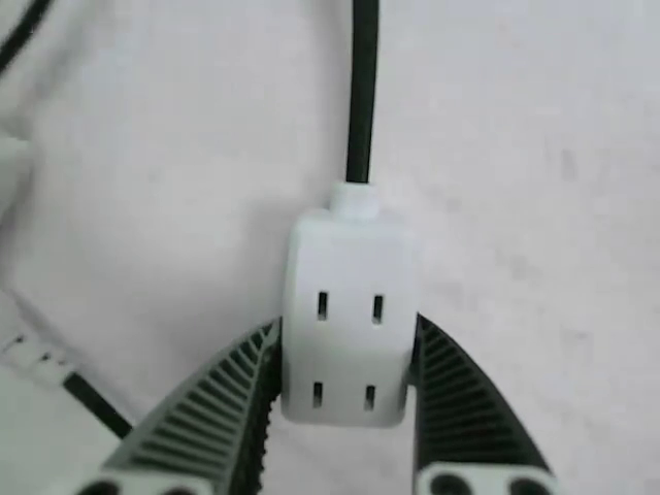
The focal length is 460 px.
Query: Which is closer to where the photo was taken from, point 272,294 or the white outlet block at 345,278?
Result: the white outlet block at 345,278
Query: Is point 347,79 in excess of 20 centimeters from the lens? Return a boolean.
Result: false
